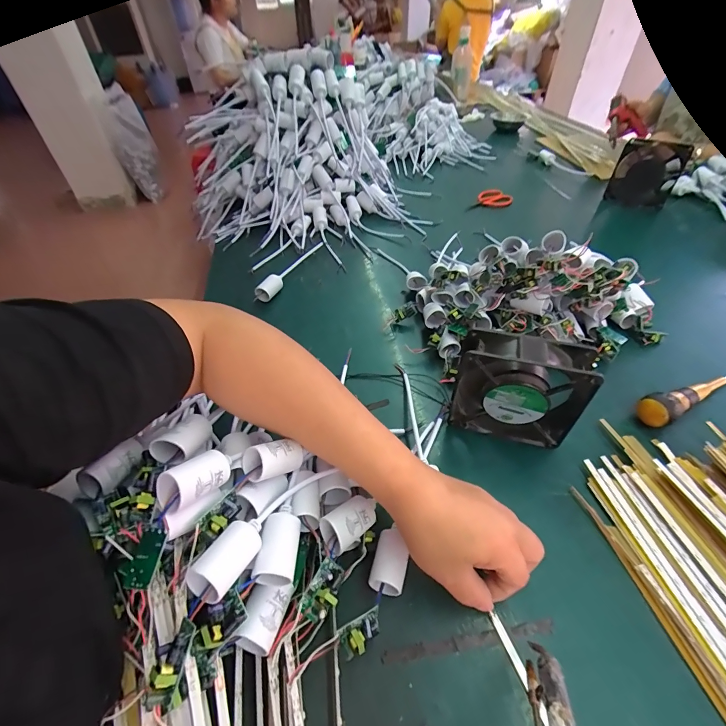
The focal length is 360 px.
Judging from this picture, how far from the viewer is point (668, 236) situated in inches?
33.11

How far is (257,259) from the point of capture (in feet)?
2.331

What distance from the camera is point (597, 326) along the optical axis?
0.499 m

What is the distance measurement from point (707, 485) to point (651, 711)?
0.624 feet

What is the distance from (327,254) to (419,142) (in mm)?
587

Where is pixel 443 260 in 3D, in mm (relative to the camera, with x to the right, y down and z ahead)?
(147, -186, 652)

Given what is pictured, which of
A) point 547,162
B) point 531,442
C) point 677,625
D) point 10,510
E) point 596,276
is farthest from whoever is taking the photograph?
point 547,162

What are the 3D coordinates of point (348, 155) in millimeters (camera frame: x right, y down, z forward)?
(-31, -450, 779)

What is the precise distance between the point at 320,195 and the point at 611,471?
720mm

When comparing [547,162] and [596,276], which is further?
[547,162]

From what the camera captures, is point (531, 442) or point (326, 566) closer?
point (326, 566)

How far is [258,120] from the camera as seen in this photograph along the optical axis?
0.714 m

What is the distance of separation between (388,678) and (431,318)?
0.386 metres

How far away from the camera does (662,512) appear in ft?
1.077

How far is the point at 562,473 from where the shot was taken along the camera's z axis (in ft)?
1.221

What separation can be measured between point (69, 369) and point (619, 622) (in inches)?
16.86

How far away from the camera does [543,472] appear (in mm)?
377

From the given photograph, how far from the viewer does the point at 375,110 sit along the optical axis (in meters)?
1.085

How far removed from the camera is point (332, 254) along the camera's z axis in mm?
697

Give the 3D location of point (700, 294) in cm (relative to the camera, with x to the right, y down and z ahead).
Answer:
(64.8, -13.2, 69.1)

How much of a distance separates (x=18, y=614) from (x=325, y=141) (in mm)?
803

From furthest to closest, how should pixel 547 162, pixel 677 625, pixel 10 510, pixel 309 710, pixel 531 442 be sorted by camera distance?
1. pixel 547 162
2. pixel 531 442
3. pixel 677 625
4. pixel 309 710
5. pixel 10 510

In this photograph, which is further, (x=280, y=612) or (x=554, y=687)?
(x=280, y=612)
